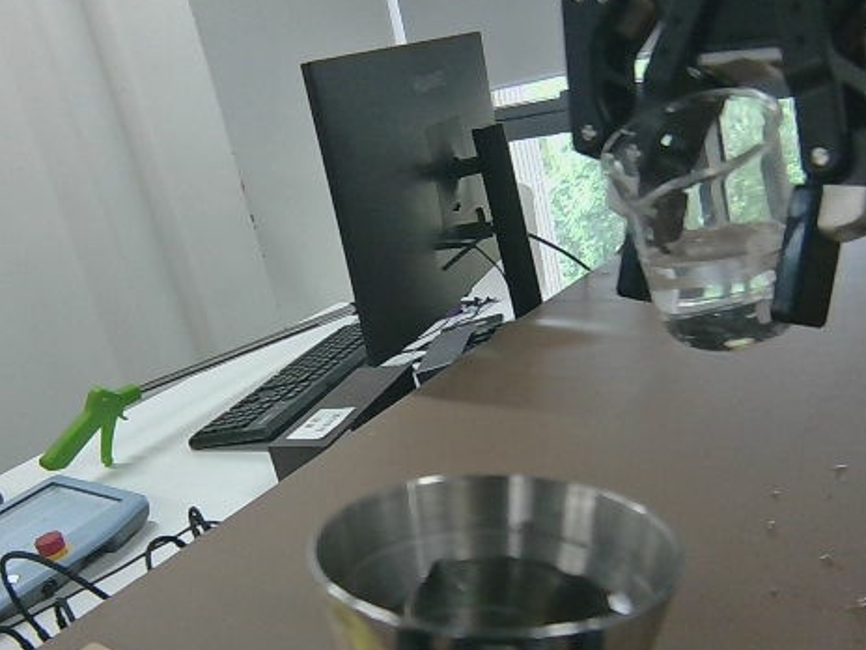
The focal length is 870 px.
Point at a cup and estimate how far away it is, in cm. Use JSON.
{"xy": [497, 606], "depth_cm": 14.1}
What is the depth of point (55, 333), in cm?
266.1
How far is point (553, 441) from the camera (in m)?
0.74
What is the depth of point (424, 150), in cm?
103.9
